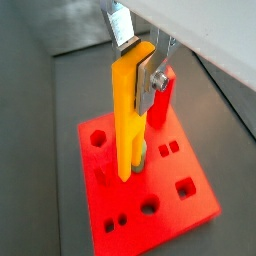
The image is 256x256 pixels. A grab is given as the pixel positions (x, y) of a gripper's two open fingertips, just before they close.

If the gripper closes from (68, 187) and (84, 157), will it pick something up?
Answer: No

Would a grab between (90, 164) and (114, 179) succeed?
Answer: Yes

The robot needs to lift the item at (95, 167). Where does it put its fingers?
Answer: [[96, 186], [108, 155]]

